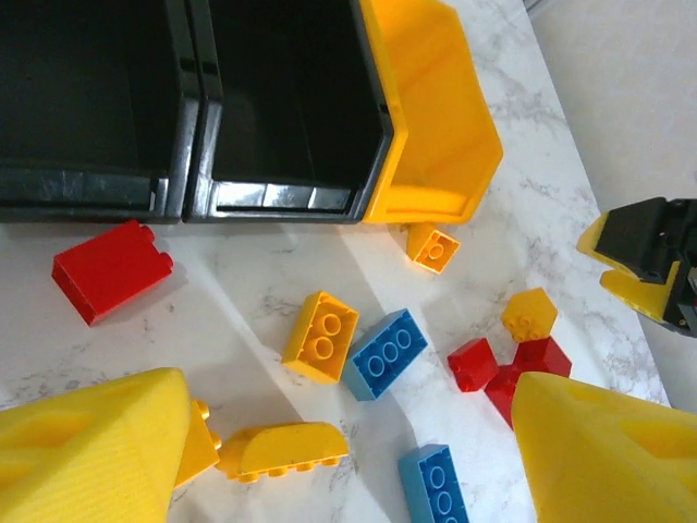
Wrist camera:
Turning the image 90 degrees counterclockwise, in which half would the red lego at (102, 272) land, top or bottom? Bottom
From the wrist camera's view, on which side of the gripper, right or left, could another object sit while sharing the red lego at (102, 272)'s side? Left
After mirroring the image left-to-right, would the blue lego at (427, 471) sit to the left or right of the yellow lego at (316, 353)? Left
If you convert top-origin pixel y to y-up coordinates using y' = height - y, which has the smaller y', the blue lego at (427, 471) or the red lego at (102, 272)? The blue lego
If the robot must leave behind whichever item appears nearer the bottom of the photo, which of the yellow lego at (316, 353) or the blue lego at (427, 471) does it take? The yellow lego
